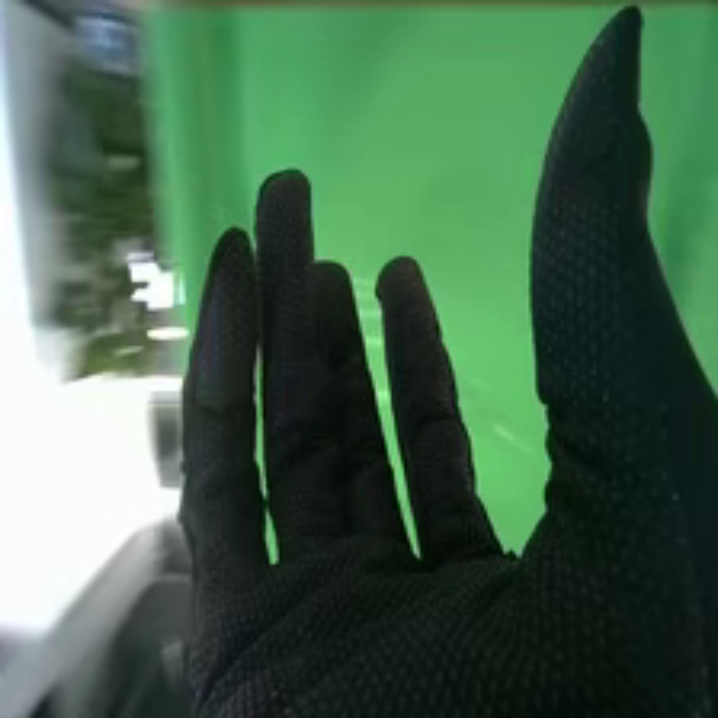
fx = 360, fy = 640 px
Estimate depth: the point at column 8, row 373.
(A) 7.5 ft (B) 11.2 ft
A
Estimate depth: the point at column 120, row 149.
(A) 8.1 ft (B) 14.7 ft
A
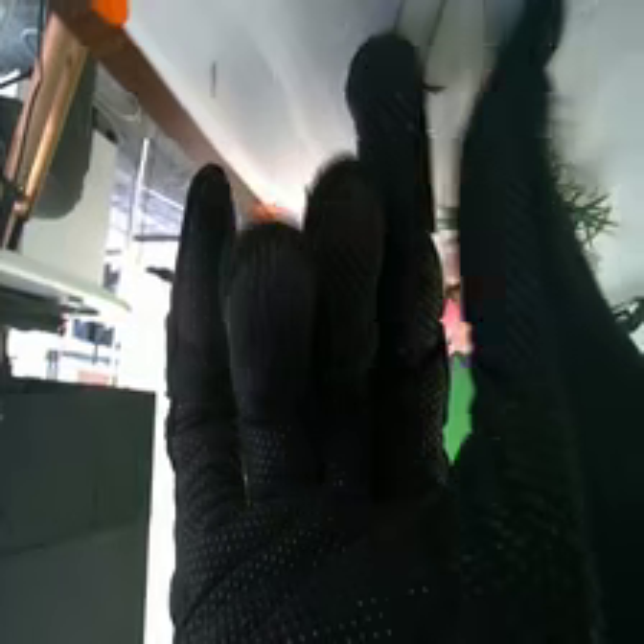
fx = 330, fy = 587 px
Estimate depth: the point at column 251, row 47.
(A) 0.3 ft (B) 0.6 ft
A
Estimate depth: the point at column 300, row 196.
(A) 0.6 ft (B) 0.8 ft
A
